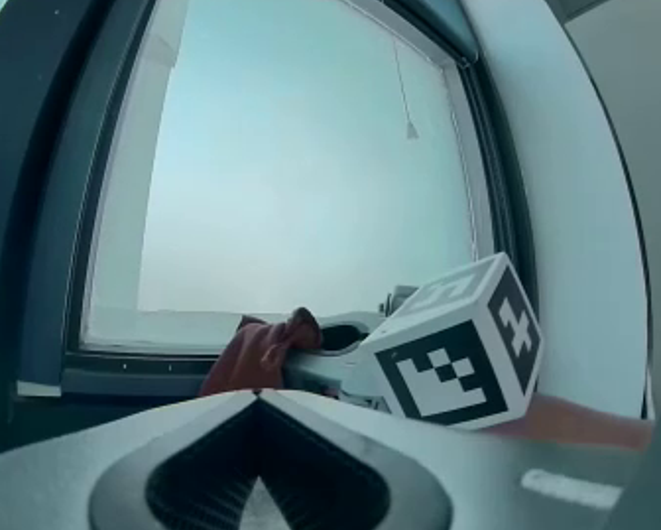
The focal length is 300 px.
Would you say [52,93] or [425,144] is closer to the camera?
[52,93]

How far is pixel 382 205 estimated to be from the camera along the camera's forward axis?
0.52 m

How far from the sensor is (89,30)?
0.16m

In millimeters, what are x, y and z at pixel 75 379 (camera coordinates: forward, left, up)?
(153, 172, -85)

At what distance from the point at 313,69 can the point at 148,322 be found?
1.544 feet

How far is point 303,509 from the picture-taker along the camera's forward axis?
0.09 m

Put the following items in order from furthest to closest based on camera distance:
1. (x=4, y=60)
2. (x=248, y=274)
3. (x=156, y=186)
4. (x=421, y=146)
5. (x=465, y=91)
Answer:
(x=465, y=91), (x=421, y=146), (x=248, y=274), (x=156, y=186), (x=4, y=60)

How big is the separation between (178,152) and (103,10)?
0.568ft

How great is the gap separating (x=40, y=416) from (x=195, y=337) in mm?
169

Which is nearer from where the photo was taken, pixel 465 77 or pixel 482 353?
pixel 482 353

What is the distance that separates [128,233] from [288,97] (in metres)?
0.31

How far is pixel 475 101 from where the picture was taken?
747 millimetres

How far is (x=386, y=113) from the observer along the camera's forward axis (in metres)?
0.57

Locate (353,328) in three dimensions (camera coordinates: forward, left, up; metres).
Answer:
(0.254, -0.020, -0.053)

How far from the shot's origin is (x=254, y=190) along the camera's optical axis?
35.9 cm

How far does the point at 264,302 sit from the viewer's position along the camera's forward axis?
0.35 m

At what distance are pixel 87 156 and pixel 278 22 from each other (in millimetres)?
438

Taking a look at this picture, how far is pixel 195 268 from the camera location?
0.30m

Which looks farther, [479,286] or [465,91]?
[465,91]

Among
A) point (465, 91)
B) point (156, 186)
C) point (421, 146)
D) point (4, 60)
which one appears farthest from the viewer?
point (465, 91)

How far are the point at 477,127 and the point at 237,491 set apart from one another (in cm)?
89.1

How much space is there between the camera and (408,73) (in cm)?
66.4

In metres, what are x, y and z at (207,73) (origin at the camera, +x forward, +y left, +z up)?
(0.332, 0.153, 0.259)
